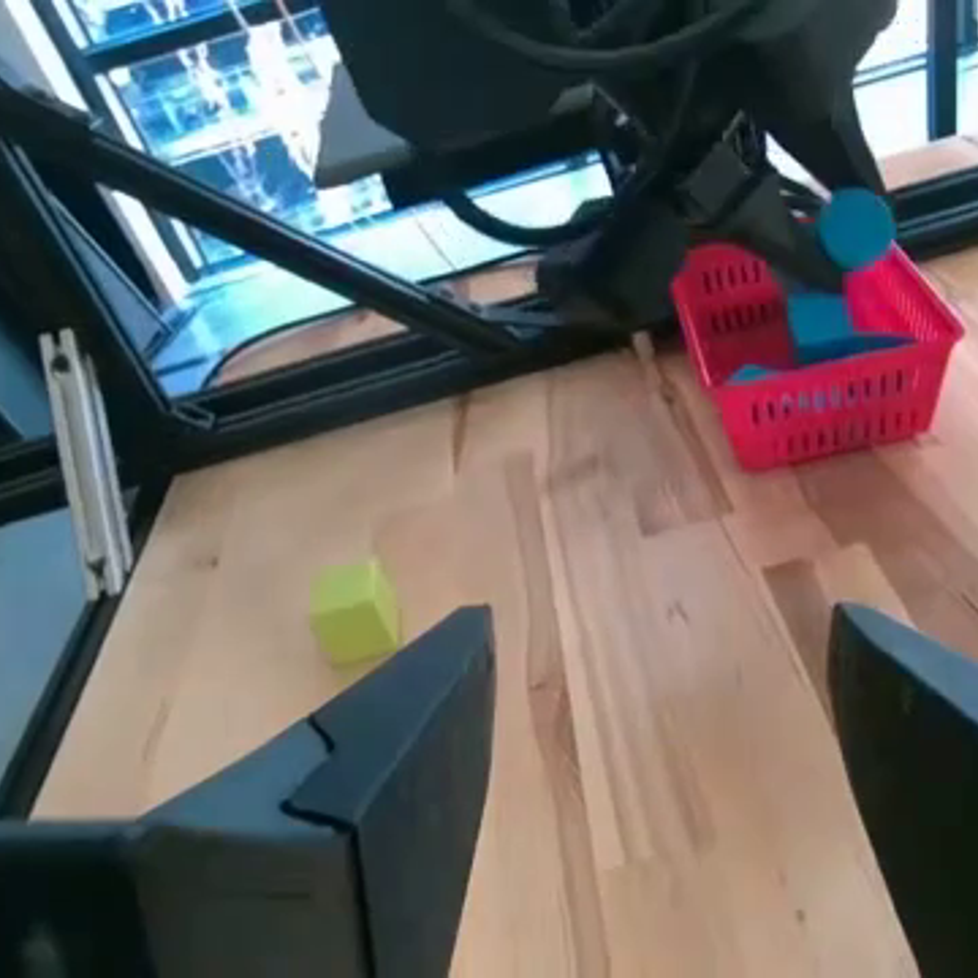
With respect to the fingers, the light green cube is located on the left.
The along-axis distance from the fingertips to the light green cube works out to 0.228 m.
